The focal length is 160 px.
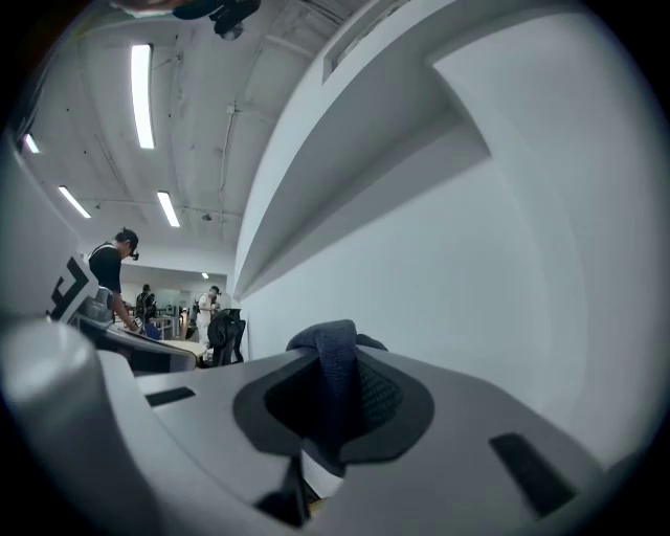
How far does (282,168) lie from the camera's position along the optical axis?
15.89 inches

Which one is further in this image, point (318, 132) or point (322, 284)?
point (322, 284)

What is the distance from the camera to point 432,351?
20.5 cm

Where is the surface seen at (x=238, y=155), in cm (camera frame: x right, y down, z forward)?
(-134.1, -150.2, 164.7)

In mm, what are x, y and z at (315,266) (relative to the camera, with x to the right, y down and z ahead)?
(-74, -3, 515)

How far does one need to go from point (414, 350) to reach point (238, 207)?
11.197 feet

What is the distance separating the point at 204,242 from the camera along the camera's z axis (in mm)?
3415

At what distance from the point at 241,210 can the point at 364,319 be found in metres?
3.359

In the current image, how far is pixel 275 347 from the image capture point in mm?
817

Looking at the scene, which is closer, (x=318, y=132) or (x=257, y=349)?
(x=318, y=132)

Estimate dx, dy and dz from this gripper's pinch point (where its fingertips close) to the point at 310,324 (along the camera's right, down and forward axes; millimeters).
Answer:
(-87, 139, 408)

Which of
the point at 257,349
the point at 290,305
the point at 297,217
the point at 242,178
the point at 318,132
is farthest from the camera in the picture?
the point at 242,178

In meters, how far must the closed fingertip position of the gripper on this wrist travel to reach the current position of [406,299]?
0.193

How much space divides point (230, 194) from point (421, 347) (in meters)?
3.191

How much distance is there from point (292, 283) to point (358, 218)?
43.0 centimetres

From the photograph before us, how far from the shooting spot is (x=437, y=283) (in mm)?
216

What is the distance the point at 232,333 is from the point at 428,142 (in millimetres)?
1032

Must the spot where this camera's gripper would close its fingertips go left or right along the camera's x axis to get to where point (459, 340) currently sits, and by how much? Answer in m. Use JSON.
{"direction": "right", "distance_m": 0.176}

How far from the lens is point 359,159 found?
1.099 feet

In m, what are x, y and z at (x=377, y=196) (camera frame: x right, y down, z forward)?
(0.086, -0.157, 0.326)

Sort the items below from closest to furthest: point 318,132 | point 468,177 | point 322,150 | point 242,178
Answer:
1. point 468,177
2. point 318,132
3. point 322,150
4. point 242,178

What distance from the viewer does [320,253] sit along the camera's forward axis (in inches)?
19.47

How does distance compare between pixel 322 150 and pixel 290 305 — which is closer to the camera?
pixel 322 150

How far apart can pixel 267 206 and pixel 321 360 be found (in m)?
0.518

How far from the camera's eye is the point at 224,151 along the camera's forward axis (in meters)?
1.533

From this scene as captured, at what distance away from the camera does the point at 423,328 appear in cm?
22.4

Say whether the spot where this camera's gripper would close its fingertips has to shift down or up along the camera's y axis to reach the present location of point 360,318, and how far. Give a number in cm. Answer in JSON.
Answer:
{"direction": "down", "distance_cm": 6.0}
